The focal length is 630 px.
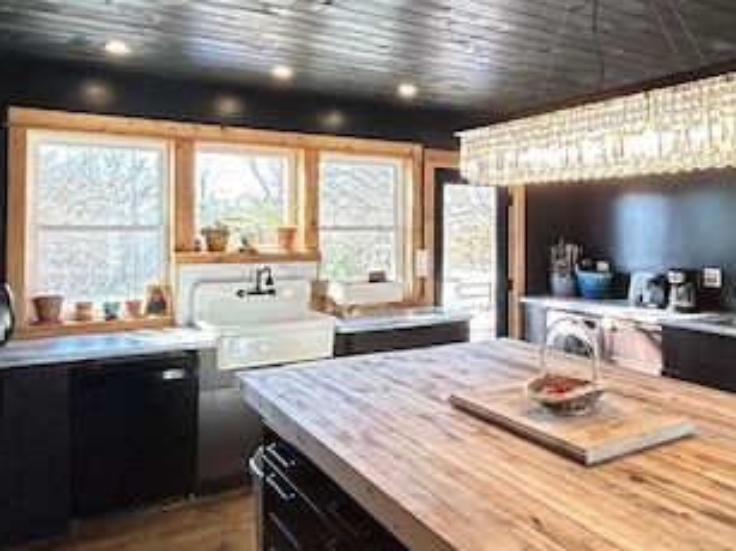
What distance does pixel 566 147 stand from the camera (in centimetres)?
219

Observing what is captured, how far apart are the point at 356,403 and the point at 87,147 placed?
2.74 m

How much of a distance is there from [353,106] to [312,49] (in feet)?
4.70

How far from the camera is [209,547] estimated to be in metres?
3.30

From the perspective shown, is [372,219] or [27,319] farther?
[372,219]

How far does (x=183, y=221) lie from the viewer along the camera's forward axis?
4234 millimetres

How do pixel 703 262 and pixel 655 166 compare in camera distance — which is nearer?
pixel 655 166

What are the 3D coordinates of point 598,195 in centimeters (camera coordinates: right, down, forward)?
(211, -74, 547)

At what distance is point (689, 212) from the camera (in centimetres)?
467

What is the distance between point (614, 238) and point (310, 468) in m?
4.23

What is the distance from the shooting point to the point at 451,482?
1.49m

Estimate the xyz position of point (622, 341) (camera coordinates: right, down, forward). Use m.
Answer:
(1.91, 0.48, 4.56)

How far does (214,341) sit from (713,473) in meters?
2.87

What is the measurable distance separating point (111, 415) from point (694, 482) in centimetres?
296

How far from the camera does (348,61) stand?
3509 mm

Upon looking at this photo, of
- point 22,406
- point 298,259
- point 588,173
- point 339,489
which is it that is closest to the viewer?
point 339,489

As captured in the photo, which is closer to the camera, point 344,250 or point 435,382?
point 435,382

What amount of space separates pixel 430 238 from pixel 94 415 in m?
2.72

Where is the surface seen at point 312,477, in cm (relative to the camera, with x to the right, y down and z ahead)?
(-14, 58, 195)

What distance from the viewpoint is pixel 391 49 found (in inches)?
127

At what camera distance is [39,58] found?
3673mm

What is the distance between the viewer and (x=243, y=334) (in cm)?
386

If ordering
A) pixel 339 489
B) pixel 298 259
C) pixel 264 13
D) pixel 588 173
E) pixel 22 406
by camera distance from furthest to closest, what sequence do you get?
pixel 298 259, pixel 22 406, pixel 264 13, pixel 588 173, pixel 339 489
